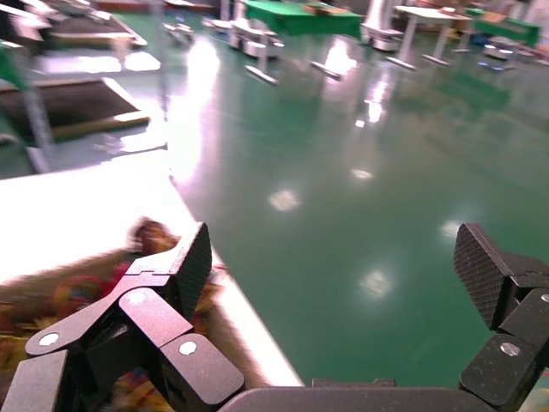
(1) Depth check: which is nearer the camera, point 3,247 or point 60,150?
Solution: Point 3,247.
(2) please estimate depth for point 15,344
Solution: Around 35.7cm.
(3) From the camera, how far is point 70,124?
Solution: Around 150.1cm.
